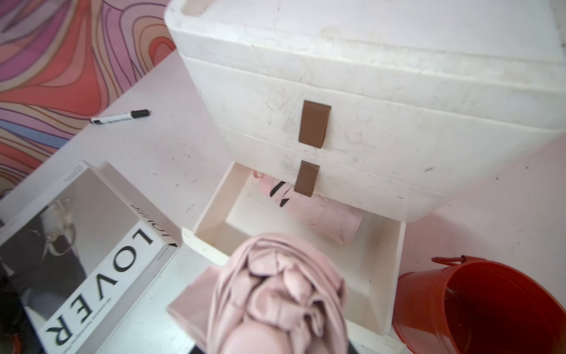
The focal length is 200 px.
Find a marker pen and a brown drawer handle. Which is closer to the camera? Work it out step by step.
Marker pen: at (134, 114), depth ≈ 47.6 cm
Brown drawer handle: at (315, 114), depth ≈ 14.9 cm
Comparison: 14.9 < 47.6
Closer to the camera: brown drawer handle
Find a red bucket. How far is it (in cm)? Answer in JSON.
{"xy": [470, 307], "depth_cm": 23.8}
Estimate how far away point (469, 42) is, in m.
0.13
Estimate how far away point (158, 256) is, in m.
0.29
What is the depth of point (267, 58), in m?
0.13
